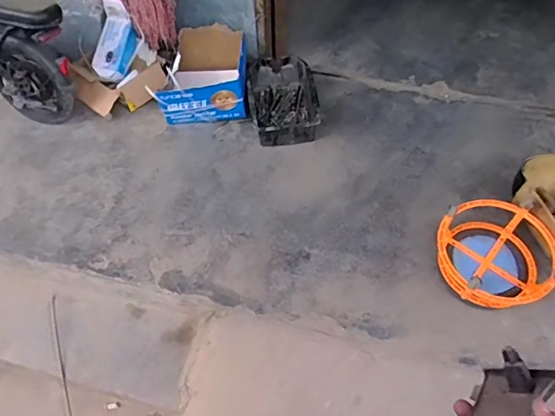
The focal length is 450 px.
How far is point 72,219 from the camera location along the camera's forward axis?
1.50 m

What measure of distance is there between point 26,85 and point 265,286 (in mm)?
1102

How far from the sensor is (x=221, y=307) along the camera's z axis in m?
1.37

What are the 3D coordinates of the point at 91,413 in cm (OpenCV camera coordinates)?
(-56.8, 62.7, 136.8)

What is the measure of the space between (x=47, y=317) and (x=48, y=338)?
66mm

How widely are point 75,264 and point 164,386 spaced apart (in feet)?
1.57

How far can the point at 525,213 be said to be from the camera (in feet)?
4.30

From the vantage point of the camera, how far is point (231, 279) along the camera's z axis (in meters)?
1.39

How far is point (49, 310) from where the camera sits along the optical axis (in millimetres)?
1462

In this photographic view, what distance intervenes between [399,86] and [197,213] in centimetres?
96.9

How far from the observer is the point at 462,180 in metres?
1.51

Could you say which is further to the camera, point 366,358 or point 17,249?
point 17,249

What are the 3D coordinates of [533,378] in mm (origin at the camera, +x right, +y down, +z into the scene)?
(302, 201, 532)

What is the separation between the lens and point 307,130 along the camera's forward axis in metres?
1.58

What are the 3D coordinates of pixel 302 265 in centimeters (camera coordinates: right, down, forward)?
(7.9, 18.2, 142.8)

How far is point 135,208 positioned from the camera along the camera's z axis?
1.52 m

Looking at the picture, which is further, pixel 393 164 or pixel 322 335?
pixel 393 164

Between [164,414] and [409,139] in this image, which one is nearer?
[164,414]

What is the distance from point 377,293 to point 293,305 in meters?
0.26

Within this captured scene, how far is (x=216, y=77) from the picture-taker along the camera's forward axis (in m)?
1.65

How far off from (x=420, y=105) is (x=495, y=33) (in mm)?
544
